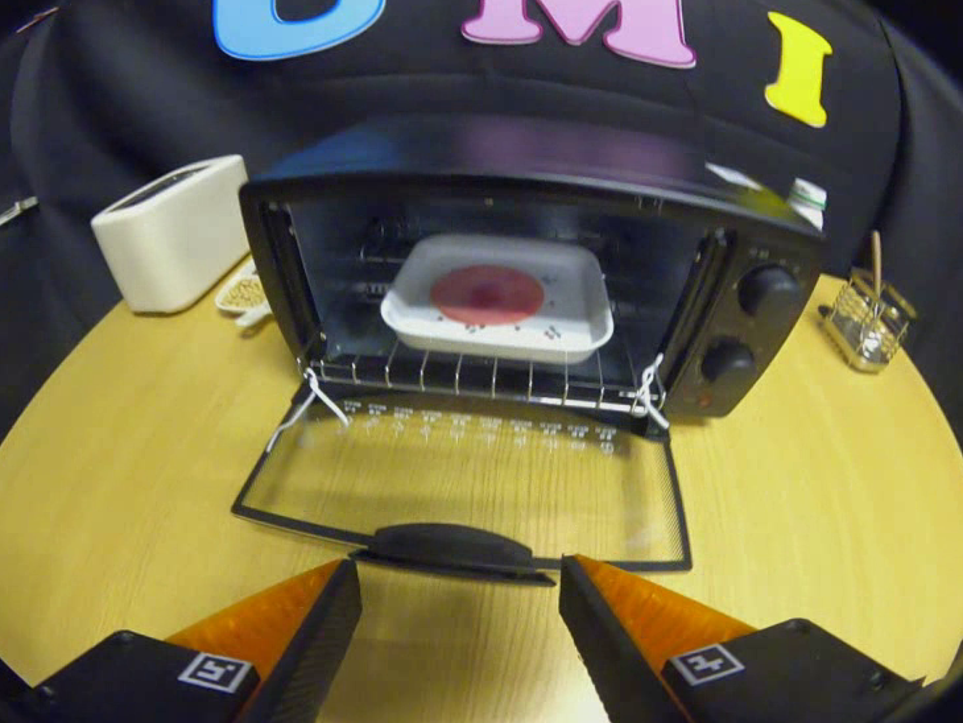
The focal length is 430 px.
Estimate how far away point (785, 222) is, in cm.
16.6
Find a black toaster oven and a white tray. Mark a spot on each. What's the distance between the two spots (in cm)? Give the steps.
Black toaster oven: pixel (530, 282), depth ≈ 28.6 cm
White tray: pixel (412, 310), depth ≈ 26.5 cm
Difference in the image plane ≈ 8.3 cm
Depth difference = 28.6 - 26.5 = 2.1 cm
Distance = √(difference in the image plane² + depth difference²) = √(8.3² + 2.1²) = 8.6 cm
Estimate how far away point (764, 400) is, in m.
0.332
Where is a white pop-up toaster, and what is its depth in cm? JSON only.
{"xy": [170, 232], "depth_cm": 34.1}
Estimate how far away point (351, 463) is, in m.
0.290
